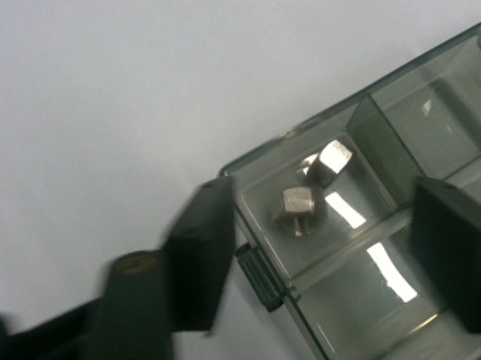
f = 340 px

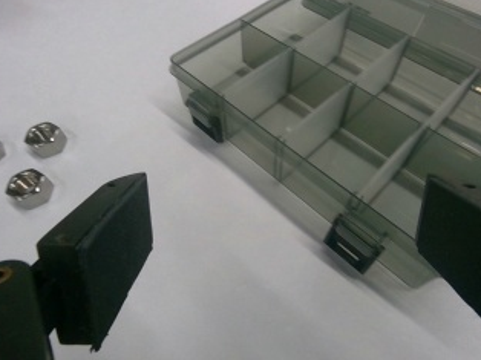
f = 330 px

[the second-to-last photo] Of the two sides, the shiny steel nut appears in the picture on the right.
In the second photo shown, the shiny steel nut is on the left.
